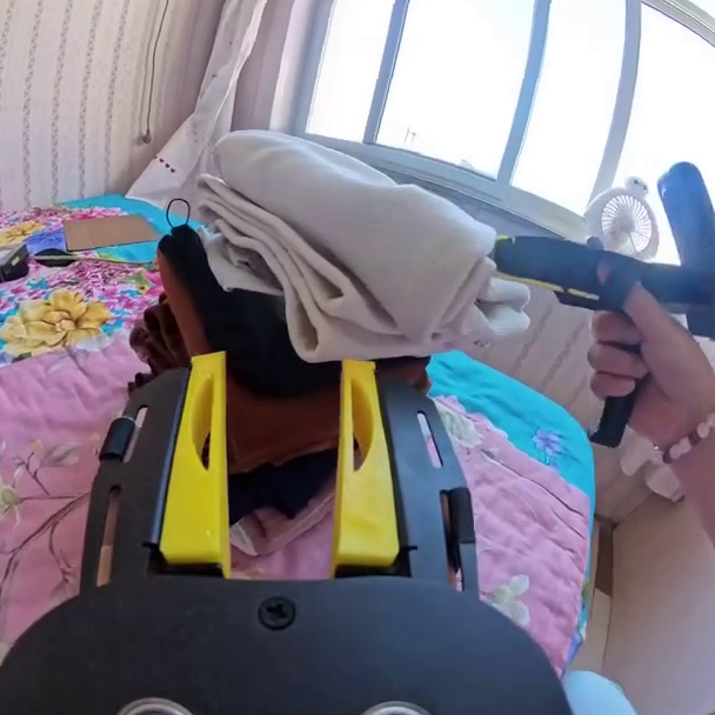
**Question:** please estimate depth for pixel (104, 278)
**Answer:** 0.563 metres

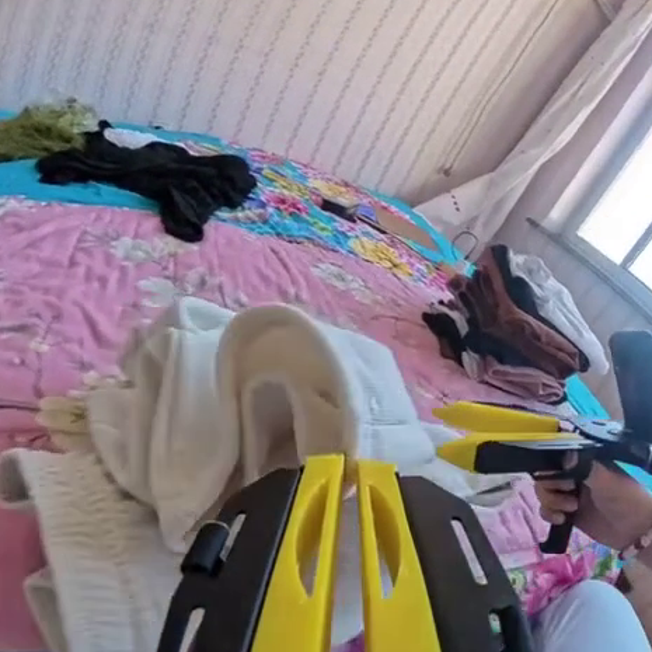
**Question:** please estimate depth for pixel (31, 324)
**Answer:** 0.408 metres

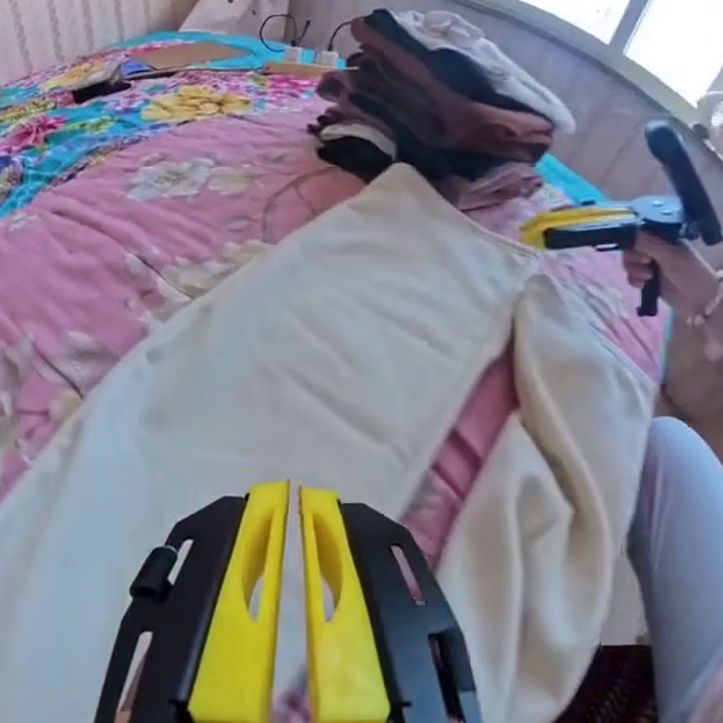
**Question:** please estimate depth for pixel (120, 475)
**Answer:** 0.220 metres

